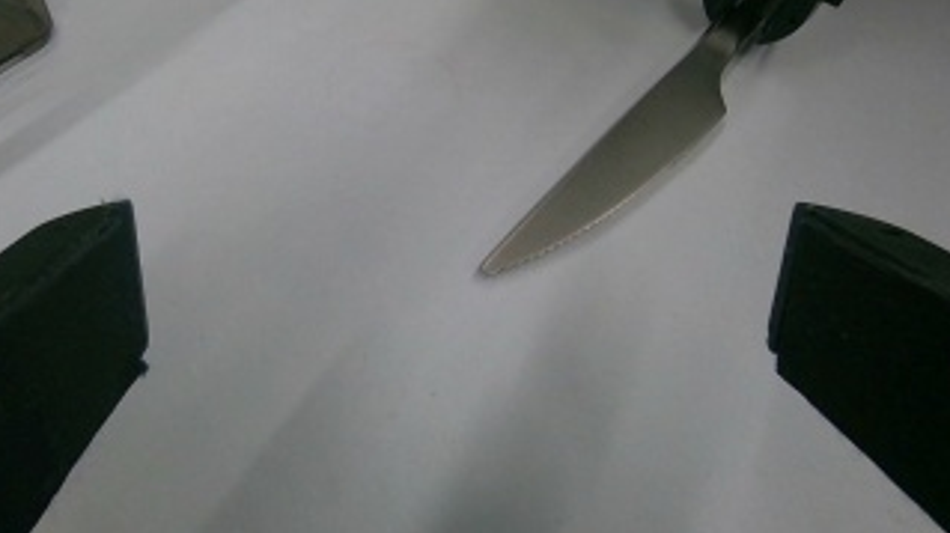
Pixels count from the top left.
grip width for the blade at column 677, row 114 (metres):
0.02
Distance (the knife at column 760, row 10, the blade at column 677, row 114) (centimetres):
5
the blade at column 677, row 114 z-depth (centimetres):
20
